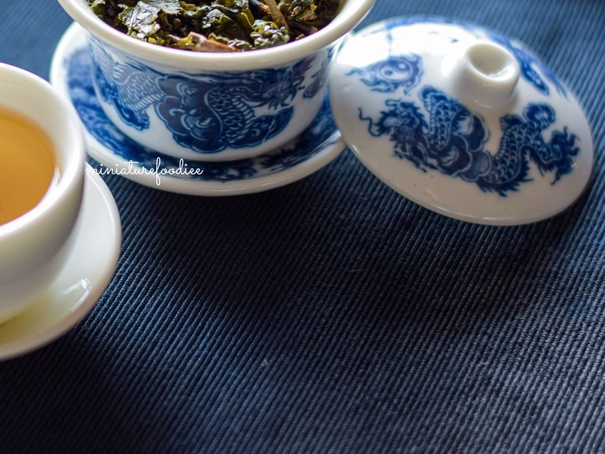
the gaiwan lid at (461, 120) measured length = 3 inches
